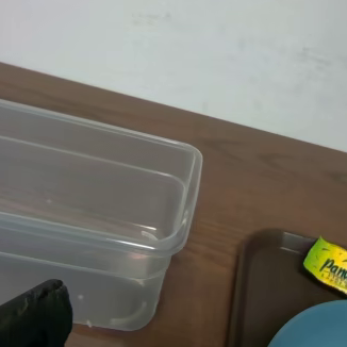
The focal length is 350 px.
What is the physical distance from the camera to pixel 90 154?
321 millimetres

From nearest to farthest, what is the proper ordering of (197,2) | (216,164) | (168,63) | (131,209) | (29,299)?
1. (29,299)
2. (131,209)
3. (216,164)
4. (197,2)
5. (168,63)

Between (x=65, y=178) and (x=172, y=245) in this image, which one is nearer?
(x=172, y=245)

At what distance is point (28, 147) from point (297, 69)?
41.3 cm

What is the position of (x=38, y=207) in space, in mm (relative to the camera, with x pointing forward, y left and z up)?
(355, 127, -32)

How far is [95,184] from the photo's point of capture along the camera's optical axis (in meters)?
0.336

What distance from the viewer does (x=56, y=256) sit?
0.236 metres

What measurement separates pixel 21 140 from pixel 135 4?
33.0 centimetres

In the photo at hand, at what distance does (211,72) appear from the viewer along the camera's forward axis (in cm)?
57.0

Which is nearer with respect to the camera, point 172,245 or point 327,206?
point 172,245

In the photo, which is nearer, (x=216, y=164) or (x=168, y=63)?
(x=216, y=164)

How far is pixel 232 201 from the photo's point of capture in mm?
410

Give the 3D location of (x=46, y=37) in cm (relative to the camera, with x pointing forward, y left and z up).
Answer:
(60.8, 20.6, 22.4)

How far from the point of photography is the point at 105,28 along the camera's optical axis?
1.890ft

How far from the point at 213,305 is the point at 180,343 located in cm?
4.4

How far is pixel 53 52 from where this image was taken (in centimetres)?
61.8

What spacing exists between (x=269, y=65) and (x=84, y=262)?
0.441m

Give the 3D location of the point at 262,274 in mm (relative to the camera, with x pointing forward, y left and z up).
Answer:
(318, -84, -96)

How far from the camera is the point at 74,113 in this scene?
538 mm

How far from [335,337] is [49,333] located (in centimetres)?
23.4

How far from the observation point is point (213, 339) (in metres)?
0.260

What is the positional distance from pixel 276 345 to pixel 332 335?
0.053 m

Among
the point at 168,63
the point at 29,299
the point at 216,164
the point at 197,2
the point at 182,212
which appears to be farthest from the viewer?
the point at 168,63
